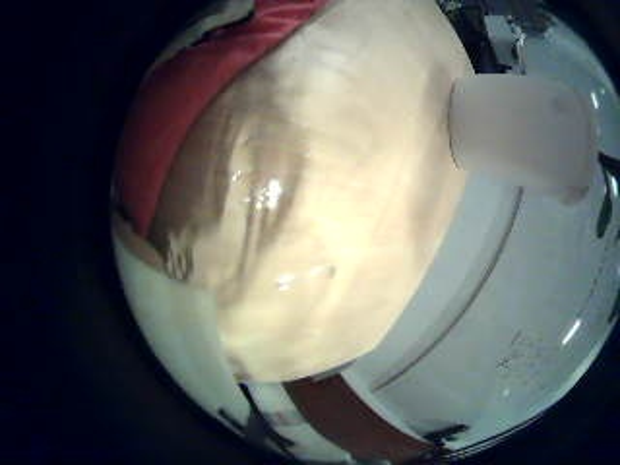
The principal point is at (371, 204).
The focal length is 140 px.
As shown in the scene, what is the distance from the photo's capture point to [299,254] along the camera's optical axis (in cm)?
10.2

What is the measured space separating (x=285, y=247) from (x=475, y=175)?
824 mm

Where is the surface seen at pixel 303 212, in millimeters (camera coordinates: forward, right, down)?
(94, -47, 5)

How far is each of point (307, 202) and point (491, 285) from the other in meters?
0.80

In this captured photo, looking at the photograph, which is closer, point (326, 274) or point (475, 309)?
point (326, 274)

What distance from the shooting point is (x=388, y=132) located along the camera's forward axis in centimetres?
11.7

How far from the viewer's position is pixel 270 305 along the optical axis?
96 millimetres

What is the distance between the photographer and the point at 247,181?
0.217ft

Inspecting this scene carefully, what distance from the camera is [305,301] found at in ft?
0.39

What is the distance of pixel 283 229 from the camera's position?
3.50 inches

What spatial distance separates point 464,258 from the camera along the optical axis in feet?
2.00

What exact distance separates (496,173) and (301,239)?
0.25m

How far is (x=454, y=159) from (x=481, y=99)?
10.3 cm

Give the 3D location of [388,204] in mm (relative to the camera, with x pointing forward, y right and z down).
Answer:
(147, 17, 0)

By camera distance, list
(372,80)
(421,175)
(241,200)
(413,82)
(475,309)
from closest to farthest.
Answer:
1. (241,200)
2. (372,80)
3. (413,82)
4. (421,175)
5. (475,309)

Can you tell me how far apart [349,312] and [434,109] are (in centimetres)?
28.8

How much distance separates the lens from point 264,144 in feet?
0.22

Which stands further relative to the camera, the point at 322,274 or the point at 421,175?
the point at 421,175

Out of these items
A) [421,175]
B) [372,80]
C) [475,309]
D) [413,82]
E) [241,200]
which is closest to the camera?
[241,200]

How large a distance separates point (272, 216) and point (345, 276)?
9.8 cm

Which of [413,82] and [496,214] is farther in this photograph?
[496,214]

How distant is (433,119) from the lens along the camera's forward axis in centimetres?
14.9

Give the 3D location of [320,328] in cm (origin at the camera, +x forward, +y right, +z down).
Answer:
(14.8, -6.7, 16.3)
